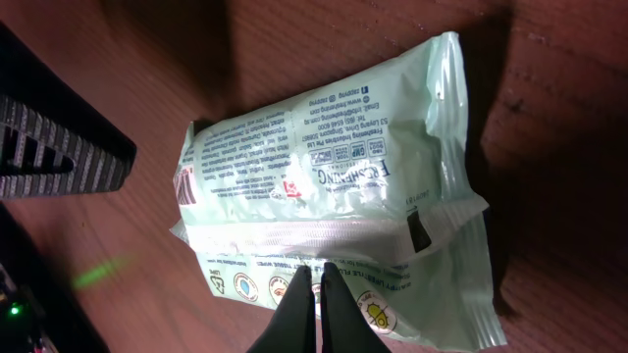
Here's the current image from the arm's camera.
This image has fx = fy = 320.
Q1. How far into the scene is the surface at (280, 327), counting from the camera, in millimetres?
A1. The surface at (280, 327) sits about 61 mm away.

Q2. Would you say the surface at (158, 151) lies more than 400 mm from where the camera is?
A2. Nope

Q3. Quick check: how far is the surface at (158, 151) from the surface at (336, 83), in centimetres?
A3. Roughly 12.3 cm.

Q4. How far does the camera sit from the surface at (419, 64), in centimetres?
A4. The surface at (419, 64) sits about 7.6 cm away.

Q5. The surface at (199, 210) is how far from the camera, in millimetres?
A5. 117 mm, roughly.

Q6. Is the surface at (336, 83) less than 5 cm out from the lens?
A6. Nope

